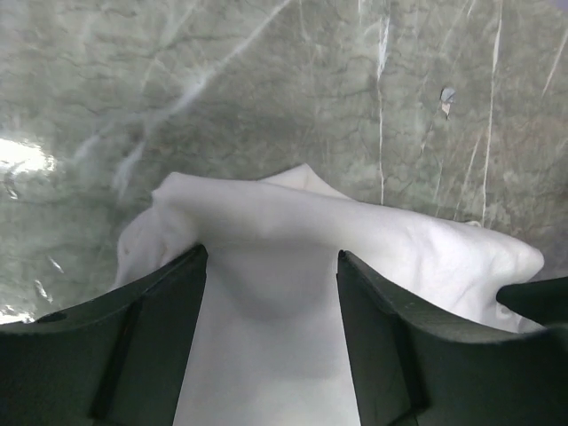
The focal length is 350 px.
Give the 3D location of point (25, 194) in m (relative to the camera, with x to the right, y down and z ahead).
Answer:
(-0.093, -0.007, 0.125)

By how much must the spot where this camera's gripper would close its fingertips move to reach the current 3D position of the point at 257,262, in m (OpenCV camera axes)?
(-0.005, 0.004, 0.010)

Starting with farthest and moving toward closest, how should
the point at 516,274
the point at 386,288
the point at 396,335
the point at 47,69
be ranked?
the point at 516,274, the point at 47,69, the point at 386,288, the point at 396,335

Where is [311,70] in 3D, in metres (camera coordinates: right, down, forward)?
(0.014, -0.071, 0.169)

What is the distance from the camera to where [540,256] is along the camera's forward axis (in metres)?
0.249

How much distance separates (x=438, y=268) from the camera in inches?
7.74

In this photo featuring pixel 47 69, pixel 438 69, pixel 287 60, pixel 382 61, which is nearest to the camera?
pixel 47 69

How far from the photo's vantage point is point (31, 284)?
130 millimetres

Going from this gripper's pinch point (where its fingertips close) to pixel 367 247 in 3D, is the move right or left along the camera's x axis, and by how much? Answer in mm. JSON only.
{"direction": "right", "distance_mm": 48}

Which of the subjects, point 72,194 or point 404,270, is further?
point 404,270

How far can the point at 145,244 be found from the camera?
0.139 meters

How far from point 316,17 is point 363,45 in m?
0.031

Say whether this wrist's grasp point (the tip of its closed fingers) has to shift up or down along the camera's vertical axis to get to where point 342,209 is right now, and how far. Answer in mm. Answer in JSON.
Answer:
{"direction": "up", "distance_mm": 20}

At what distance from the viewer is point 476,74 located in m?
0.224

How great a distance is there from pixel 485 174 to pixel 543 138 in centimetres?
7.5

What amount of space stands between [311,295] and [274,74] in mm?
106

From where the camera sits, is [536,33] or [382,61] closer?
[382,61]

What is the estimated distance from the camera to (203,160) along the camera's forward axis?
0.499 feet

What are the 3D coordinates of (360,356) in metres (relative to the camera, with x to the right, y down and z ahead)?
(0.023, 0.042, 0.103)

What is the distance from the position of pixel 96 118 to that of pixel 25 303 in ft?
0.245

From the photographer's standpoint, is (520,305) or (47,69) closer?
(47,69)

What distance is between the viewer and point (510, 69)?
0.239 metres

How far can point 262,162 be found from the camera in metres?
0.165

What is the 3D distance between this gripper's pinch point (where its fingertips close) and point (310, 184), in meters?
0.044

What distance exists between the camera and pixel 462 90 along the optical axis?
220 millimetres

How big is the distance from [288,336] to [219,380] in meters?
0.039

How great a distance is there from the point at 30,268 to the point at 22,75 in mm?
69
